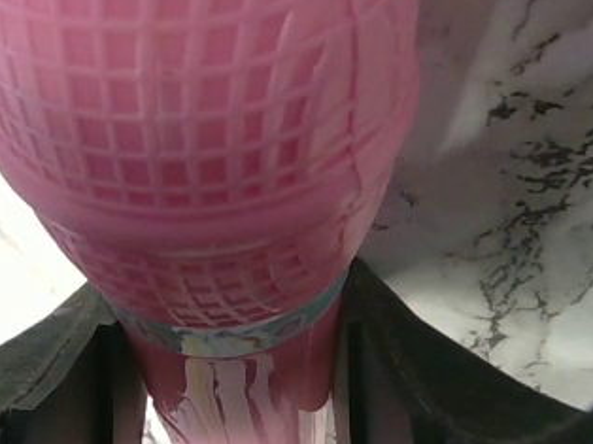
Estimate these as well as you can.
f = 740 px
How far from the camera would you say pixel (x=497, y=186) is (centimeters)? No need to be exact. Roughly 11 centimeters from the viewpoint.
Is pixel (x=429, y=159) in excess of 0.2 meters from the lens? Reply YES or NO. NO
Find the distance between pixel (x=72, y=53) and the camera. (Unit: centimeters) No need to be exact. I'd estimate 6 centimeters.
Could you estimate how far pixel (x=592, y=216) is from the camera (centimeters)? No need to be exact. It's 11 centimeters away.
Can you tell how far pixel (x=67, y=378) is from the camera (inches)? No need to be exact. About 3 inches from the camera.
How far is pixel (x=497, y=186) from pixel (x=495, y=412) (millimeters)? They're about 49 millimeters apart.
